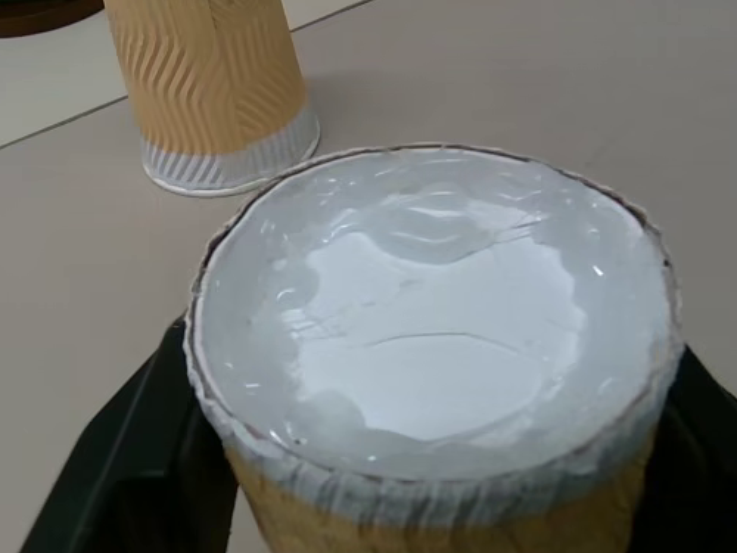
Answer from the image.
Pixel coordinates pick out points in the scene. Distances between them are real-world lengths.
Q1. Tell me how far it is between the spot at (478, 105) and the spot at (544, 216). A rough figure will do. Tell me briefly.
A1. I get 185 mm.

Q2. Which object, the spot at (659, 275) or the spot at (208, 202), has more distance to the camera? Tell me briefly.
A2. I'd go with the spot at (208, 202).

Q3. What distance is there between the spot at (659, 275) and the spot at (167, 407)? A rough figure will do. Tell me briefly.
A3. Best guess: 59 mm.

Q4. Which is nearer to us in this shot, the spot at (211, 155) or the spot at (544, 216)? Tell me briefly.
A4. I'd say the spot at (544, 216).

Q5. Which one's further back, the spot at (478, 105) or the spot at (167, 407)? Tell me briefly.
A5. The farther one is the spot at (478, 105).

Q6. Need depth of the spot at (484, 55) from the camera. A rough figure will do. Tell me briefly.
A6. The camera is 271 mm from the spot at (484, 55).

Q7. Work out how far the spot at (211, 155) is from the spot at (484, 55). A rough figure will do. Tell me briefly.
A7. That's roughly 141 mm.

